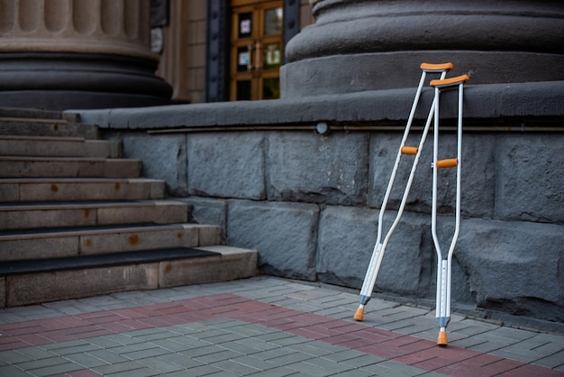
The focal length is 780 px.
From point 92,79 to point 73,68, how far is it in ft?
0.77

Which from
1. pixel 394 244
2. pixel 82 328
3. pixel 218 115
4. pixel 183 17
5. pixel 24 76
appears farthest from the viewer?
pixel 183 17

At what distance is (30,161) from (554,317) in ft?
13.4

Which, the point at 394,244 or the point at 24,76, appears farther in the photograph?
the point at 24,76

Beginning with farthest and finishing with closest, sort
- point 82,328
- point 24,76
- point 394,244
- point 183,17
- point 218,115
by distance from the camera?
point 183,17 → point 24,76 → point 218,115 → point 394,244 → point 82,328

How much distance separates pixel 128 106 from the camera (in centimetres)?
801

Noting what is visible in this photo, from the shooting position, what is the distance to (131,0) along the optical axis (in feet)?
27.3

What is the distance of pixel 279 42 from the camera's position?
11.3 meters

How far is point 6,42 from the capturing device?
25.9 ft

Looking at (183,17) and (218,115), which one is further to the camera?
(183,17)

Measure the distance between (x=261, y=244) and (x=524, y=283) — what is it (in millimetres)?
2150

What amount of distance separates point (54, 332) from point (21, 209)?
1.64m

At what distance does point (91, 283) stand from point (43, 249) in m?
0.47

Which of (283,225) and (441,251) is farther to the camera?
(283,225)

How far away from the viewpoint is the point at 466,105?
15.0 feet

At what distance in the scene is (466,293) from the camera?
4668mm

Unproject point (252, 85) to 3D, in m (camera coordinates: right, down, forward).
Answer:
(-0.44, -1.56, 11.86)

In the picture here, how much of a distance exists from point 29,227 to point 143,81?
3.02m

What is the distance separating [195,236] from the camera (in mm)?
6062

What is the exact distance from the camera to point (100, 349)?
3.73 meters

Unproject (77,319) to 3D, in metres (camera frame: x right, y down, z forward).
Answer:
(-1.14, 0.73, 4.36)

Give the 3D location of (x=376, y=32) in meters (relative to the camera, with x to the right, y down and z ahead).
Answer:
(0.66, -1.09, 5.48)

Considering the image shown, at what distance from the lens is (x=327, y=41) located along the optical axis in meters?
5.72
